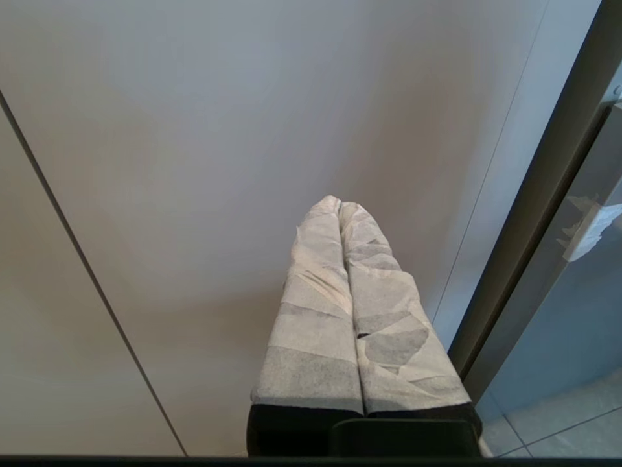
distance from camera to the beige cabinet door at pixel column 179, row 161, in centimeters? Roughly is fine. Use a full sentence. In this image, the depth of the beige cabinet door at pixel column 179, row 161 is roughly 37 cm.
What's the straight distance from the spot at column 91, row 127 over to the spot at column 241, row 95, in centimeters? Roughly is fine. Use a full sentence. The actual distance between the spot at column 91, row 127 and the spot at column 241, row 95 is close to 12 cm.
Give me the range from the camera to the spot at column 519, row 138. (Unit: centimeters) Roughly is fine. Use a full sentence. In camera coordinates, the spot at column 519, row 138 has a depth of 50 cm.
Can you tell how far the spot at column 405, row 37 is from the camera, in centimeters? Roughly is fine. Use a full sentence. Measured from the camera, the spot at column 405, row 37 is 36 cm away.
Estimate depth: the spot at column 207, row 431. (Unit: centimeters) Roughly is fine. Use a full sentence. Measured from the camera, the spot at column 207, row 431 is 72 cm away.
